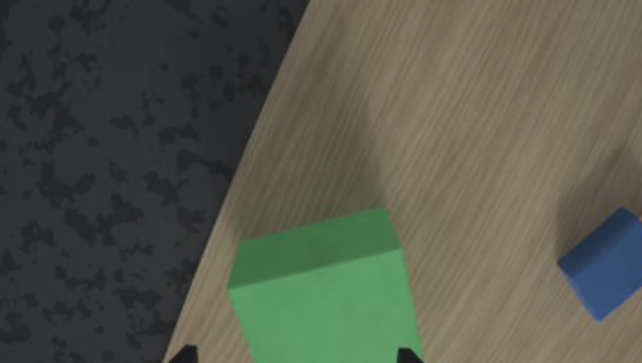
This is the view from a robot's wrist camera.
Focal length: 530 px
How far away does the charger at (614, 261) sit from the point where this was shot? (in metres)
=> It's roughly 0.209 meters from the lens.
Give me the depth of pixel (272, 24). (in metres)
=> Maybe 0.196 meters.
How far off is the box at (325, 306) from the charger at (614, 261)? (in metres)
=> Close to 0.133 meters.
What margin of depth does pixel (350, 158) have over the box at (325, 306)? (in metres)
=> Pixel (350, 158) is 0.029 meters farther back.
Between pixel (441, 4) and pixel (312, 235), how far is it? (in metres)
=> Around 0.103 meters, point to point.
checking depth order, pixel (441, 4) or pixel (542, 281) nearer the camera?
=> Pixel (441, 4) is nearer.
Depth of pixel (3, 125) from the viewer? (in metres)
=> Close to 0.202 meters.
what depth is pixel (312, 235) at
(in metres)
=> 0.205 meters.
